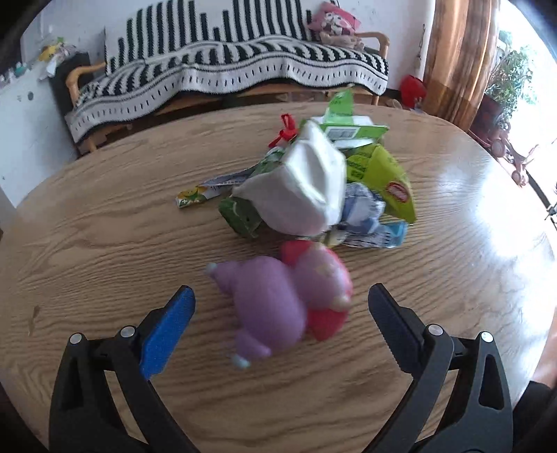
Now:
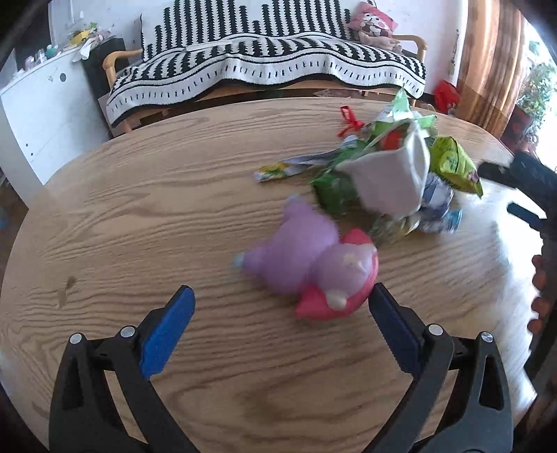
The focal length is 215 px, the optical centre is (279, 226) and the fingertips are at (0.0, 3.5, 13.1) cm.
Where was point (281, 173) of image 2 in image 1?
[199, 197]
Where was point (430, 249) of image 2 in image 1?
[377, 261]
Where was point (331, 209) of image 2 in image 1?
[242, 233]
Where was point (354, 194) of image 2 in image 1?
[258, 216]
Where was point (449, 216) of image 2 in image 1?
[387, 229]
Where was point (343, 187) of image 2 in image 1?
[244, 211]
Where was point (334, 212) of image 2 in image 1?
[245, 236]
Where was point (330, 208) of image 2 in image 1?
[240, 232]
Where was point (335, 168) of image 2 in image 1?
[233, 192]
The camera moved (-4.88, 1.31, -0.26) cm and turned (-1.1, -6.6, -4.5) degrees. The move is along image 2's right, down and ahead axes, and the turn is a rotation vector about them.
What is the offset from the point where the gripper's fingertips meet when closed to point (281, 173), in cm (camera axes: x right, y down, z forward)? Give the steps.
In image 1: (199, 197)
Lens distortion: too large to triangulate
Depth by eye ≈ 18.8 cm
Right of the camera ≈ 0.2 cm
Down from the camera ≈ -4.8 cm
From the fingertips = (right, down, depth) − fingertips = (0.2, -4.8, 18.8) − (0.0, 3.5, 13.1) = (0.2, -8.3, 5.7) cm
Between the fingers? no
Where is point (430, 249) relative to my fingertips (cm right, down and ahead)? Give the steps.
In image 1: (377, 261)
Lens distortion: too large to triangulate
Depth by eye ≈ 14.7 cm
Right of the camera ≈ 12.7 cm
Down from the camera ≈ 2.0 cm
From the fingertips = (right, down, depth) − fingertips = (12.7, 2.0, 14.7) − (0.0, 3.5, 13.1) = (12.7, -1.5, 1.6) cm
Between the fingers? no
